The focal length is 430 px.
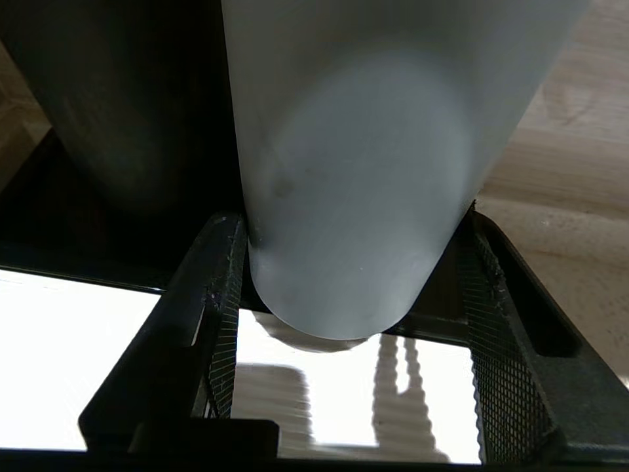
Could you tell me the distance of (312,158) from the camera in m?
0.09

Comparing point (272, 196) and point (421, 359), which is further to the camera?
point (421, 359)

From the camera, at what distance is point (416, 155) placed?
0.08 meters

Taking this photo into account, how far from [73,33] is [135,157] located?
0.140 ft

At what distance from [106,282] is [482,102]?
14.8 centimetres

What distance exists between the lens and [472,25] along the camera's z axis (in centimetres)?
6.2

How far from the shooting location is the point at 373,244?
0.10 m

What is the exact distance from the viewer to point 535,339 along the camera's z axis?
0.303 feet

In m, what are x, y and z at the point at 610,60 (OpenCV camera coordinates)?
(0.131, -0.078, 0.188)

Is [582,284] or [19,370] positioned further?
[582,284]

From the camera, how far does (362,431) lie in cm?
14.2

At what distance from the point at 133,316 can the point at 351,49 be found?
13.2 cm

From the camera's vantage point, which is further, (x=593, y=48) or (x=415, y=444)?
(x=593, y=48)

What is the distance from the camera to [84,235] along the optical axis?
0.577ft

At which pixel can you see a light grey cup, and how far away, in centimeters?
(348, 184), 9.0 centimeters

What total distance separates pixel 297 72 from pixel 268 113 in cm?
1.4

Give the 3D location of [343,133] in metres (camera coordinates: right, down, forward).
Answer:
(0.005, -0.019, 0.080)

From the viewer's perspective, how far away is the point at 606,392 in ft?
0.25
